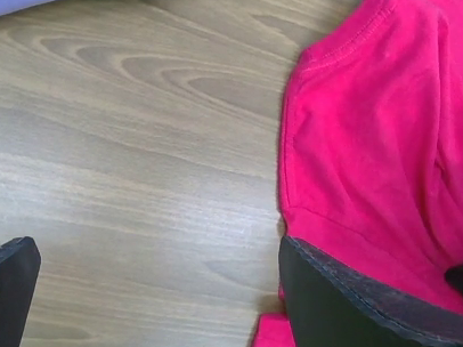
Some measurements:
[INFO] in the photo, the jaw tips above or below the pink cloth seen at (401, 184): Below.
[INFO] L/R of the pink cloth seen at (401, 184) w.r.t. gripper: Right.
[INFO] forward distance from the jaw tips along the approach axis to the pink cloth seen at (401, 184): 18 cm.
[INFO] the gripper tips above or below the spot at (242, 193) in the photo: Below.
